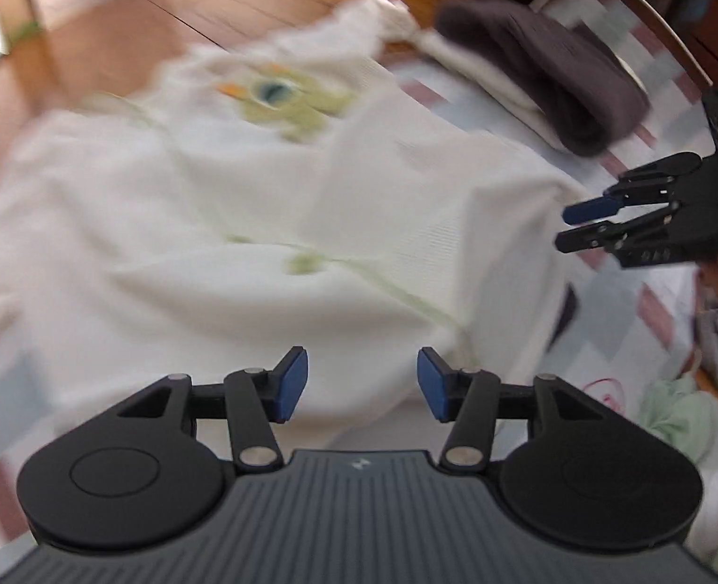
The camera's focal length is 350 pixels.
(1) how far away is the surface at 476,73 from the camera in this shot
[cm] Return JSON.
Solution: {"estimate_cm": 37.9}
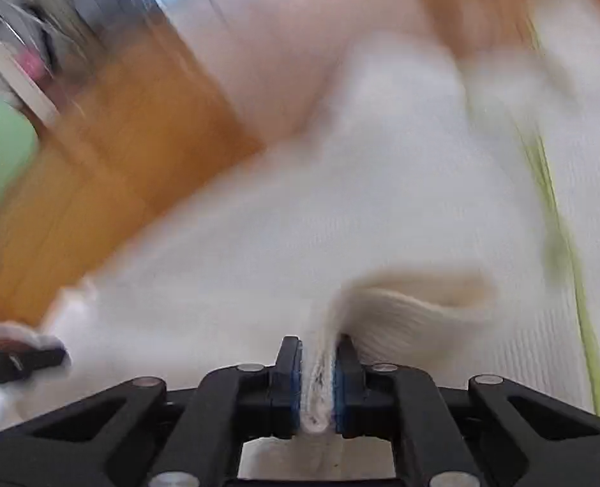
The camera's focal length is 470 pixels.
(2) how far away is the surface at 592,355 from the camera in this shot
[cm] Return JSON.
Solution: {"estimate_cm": 14.2}
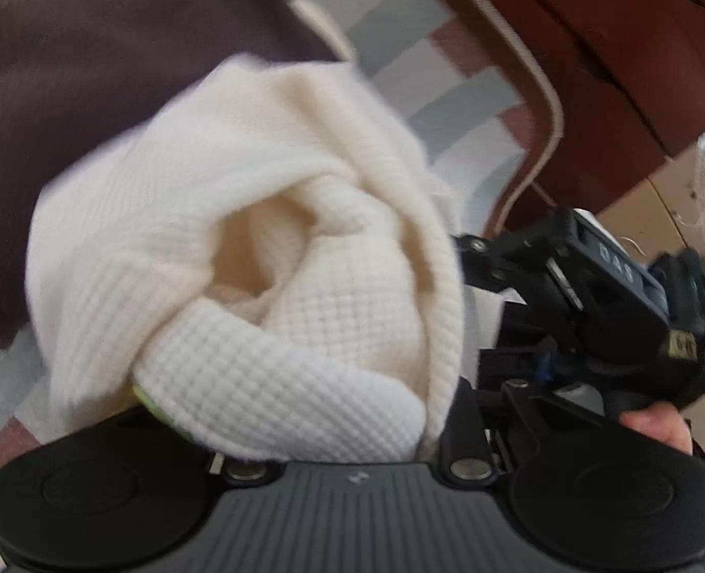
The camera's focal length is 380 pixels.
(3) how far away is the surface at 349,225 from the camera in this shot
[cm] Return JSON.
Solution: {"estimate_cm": 8.5}
